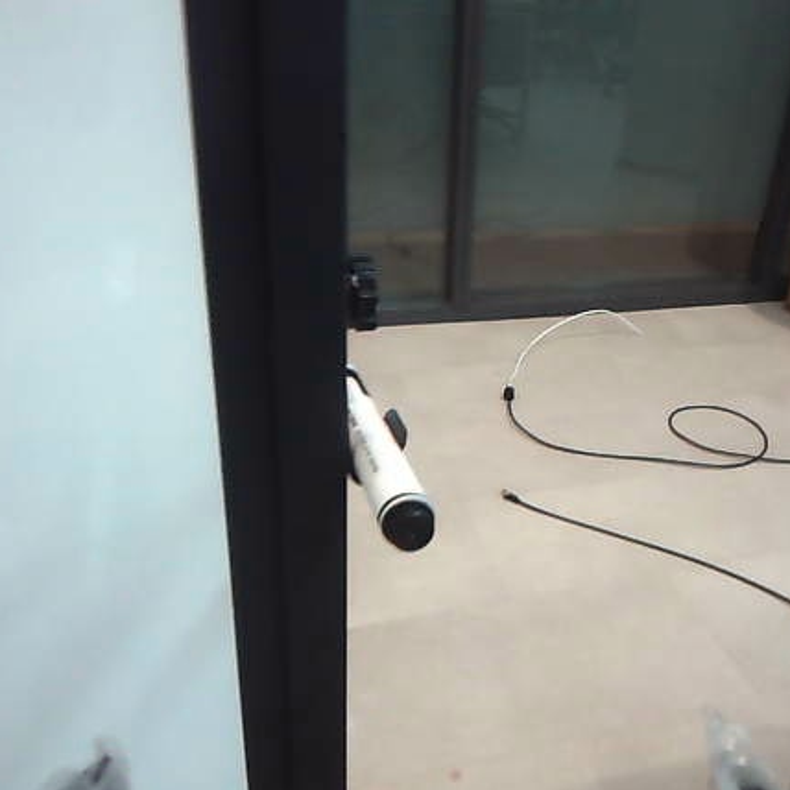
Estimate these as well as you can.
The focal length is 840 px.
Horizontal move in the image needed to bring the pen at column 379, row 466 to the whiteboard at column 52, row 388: left.
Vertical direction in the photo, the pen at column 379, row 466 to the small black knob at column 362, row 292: up.
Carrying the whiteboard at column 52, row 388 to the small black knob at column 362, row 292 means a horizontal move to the right in the frame.
